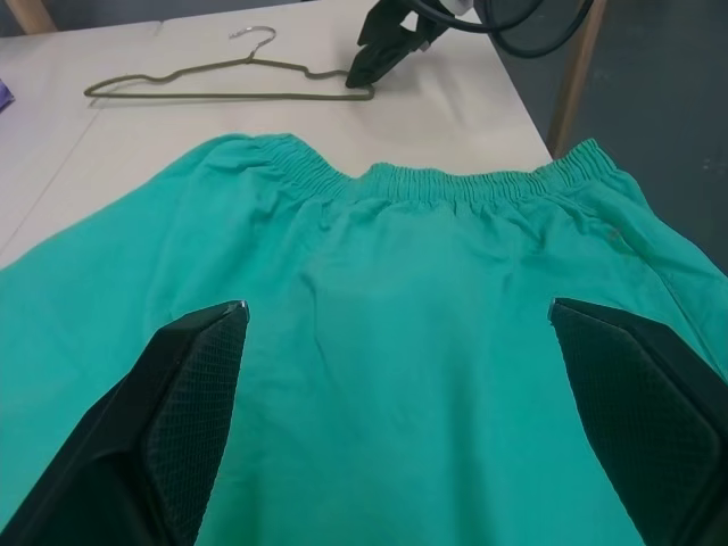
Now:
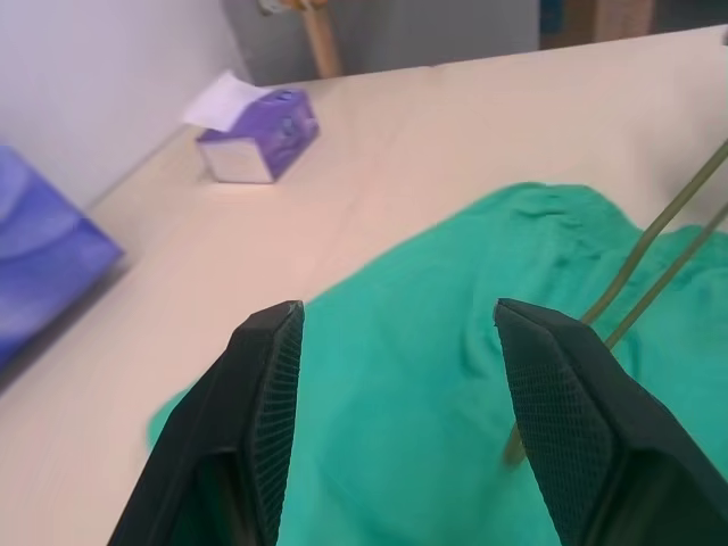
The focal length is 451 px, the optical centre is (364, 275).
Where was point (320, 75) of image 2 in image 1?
[23, 30]
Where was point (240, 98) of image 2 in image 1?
out of view
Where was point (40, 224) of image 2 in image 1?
out of view
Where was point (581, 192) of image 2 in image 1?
[284, 140]
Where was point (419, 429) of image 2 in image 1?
hidden
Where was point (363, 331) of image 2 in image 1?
[22, 335]
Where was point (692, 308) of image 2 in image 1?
[373, 245]
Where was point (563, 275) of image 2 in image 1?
[267, 231]
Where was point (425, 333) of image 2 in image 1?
[106, 322]
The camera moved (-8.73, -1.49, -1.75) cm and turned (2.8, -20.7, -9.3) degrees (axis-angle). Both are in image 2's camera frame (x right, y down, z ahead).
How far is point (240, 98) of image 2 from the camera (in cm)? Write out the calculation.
In image 1: out of view, so can't triangulate
Depth by eye: about 52.3 cm
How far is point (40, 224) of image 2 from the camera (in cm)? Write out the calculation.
In image 1: out of view, so can't triangulate
Depth by eye: about 38.1 cm
